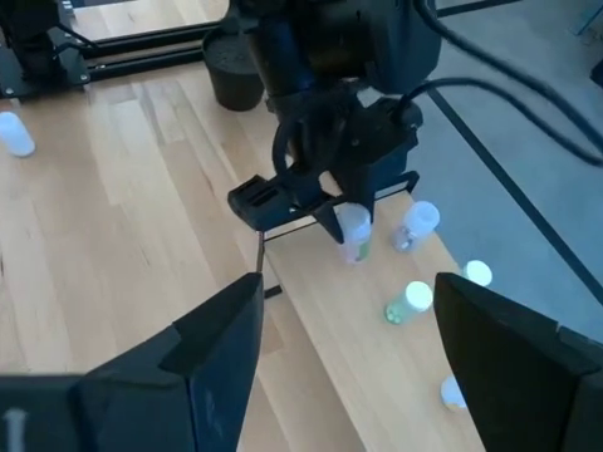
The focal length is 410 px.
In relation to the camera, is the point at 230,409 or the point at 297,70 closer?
the point at 230,409

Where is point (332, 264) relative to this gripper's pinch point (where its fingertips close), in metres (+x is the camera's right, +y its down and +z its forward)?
(0.022, 0.023, 0.331)

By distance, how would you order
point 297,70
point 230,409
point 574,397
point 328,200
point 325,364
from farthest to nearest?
1. point 325,364
2. point 328,200
3. point 297,70
4. point 230,409
5. point 574,397

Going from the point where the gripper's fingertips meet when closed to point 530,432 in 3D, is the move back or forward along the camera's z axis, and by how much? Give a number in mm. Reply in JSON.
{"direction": "back", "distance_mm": 42}

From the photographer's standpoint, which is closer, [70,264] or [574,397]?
[574,397]

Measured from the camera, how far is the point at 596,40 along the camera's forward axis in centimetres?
263.1

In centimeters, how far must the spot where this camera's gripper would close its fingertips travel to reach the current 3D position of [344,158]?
19.5

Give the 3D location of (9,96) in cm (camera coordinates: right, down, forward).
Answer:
(-44.9, -20.0, 62.2)

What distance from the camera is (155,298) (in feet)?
1.753

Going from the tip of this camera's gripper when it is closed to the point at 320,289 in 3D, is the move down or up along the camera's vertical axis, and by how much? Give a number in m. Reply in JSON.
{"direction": "down", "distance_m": 0.048}

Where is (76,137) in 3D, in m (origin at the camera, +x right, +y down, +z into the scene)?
(-0.351, -0.138, 0.632)

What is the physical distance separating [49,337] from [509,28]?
2.941 m

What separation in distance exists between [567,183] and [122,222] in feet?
6.861

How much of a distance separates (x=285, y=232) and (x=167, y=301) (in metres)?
0.198

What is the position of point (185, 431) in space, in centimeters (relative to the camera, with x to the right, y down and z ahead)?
(-1.7, 3.1, 6.1)

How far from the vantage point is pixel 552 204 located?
1882mm

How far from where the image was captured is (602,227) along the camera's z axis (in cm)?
186.4

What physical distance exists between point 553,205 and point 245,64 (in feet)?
5.830

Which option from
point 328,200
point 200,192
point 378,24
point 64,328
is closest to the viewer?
point 378,24

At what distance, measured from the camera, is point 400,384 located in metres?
0.391

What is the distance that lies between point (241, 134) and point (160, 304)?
12.31 inches

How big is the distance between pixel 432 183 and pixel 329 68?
1.644 meters

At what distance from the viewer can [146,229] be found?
579 mm

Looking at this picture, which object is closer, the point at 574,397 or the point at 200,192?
the point at 574,397

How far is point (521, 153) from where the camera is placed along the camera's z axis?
78.95 inches

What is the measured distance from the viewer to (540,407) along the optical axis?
0.211 ft

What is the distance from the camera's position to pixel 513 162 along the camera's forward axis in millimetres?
1966
